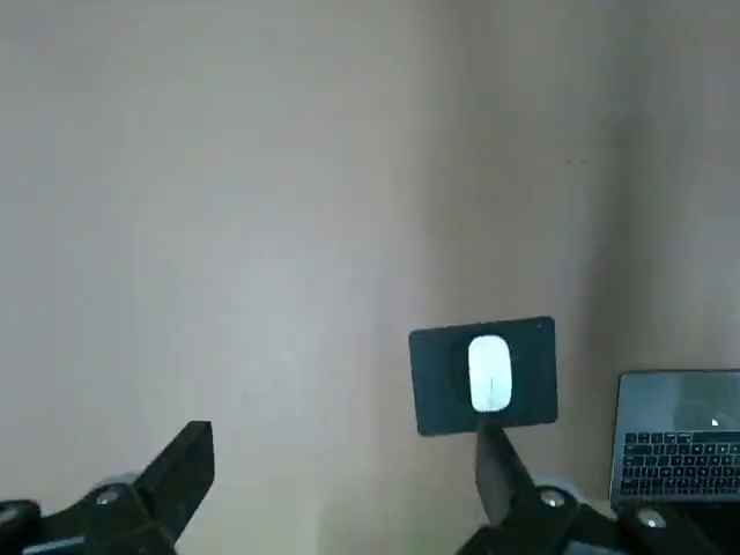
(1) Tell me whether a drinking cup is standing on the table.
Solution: No, there's no cup in view.
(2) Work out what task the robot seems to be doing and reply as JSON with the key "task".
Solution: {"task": "moving or positioning a computer mouse on a mouse pad with one of the robot arms"}
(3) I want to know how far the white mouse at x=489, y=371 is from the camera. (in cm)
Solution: 62.3
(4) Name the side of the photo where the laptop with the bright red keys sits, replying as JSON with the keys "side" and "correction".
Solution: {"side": "right", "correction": "The laptop's keys are black, not bright red."}
